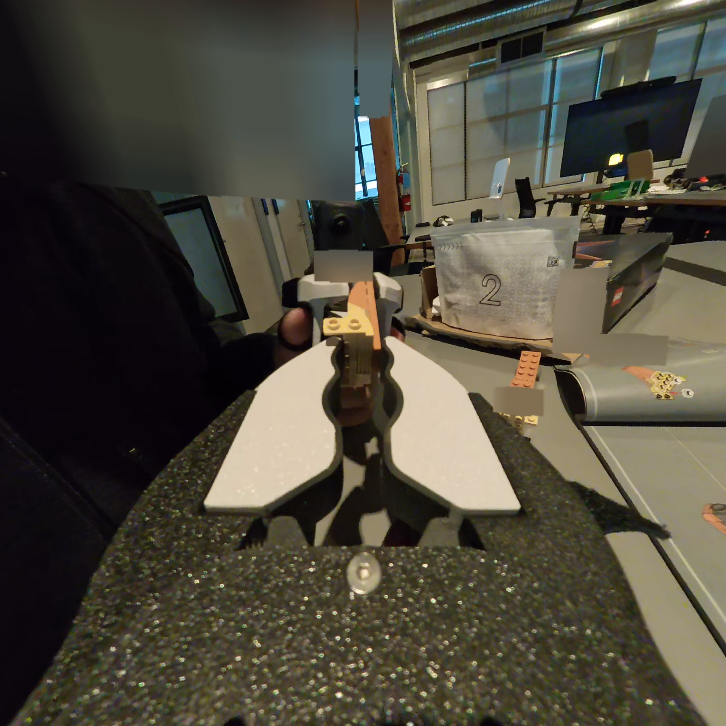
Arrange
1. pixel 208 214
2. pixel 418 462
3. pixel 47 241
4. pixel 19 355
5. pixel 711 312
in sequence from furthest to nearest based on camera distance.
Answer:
1. pixel 208 214
2. pixel 711 312
3. pixel 47 241
4. pixel 19 355
5. pixel 418 462

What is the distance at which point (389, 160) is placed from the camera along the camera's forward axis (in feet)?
8.705

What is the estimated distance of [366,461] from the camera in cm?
24.9

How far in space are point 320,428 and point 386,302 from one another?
105 millimetres

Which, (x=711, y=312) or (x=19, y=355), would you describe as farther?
(x=711, y=312)

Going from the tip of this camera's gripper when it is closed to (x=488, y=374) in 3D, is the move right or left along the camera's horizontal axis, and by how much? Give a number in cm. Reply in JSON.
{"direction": "right", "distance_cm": 13.8}

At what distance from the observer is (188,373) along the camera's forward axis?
0.906ft

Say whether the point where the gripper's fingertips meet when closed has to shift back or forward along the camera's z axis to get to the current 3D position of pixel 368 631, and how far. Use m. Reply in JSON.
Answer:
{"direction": "back", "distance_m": 0.101}

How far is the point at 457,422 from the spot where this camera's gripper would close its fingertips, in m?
0.070

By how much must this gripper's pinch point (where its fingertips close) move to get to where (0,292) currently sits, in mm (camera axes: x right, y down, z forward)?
(-178, -25, 5)

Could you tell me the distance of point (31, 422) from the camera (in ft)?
0.495

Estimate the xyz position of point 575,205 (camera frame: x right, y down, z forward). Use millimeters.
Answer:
(2833, -2103, 4057)

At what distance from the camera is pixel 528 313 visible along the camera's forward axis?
0.373 metres

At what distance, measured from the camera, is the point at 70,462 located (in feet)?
0.534

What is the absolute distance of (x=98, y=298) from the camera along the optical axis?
0.659 ft

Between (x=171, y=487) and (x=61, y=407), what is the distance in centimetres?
16.0

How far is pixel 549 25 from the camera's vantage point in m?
4.248

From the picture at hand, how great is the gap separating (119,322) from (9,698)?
7.48 inches

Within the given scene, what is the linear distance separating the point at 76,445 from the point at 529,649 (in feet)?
0.730

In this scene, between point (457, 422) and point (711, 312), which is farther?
point (711, 312)

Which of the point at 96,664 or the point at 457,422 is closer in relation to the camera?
the point at 96,664

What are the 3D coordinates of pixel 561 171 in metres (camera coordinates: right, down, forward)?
(3.062, -2.946, 4.694)

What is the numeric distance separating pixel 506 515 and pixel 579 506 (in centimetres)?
1.5

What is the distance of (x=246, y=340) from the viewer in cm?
34.6

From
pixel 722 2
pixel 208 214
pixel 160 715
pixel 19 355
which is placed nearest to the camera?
pixel 160 715

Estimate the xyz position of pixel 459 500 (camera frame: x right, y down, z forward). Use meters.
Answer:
(0.021, 0.029, 0.065)

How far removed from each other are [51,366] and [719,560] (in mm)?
358
